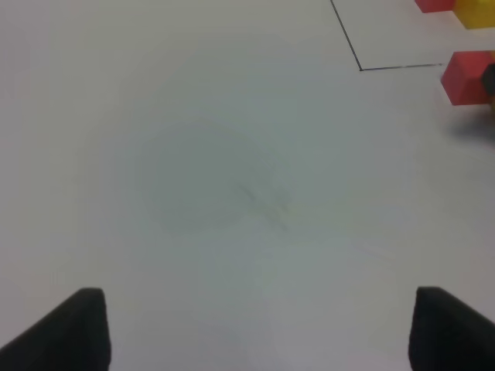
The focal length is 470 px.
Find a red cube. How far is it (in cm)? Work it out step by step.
Pixel: (461, 80)
Edges: (468, 52), (468, 104)
Apparent size = 104 - 52 = 52 px
True size: about 5.3 cm
Distance = focal length * true size / apparent size = 470 * 5.3 / 52 = 47.9 cm
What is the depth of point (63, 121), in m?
0.453
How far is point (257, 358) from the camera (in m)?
0.339
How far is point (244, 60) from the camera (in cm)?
52.9
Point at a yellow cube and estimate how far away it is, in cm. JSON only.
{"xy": [475, 13], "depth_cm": 58.6}
